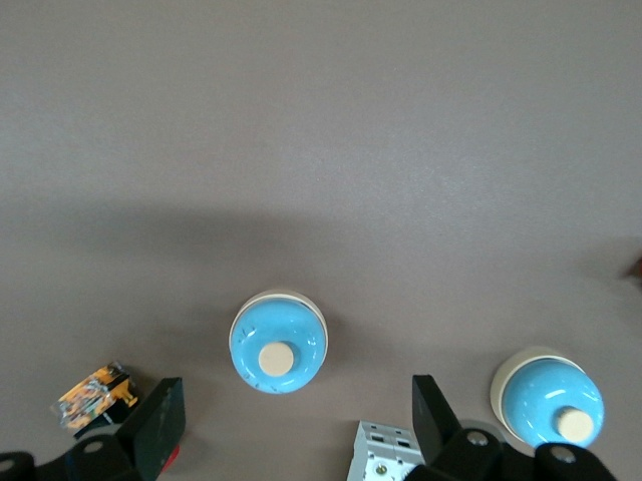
If a cursor that belongs on the blue bell sat on the white breaker instead, which way would it be off, left or right?

Right

Suppose a calibration error shifted a marker from the white breaker to the blue bell. In which direction is the shift, left or right?

Left

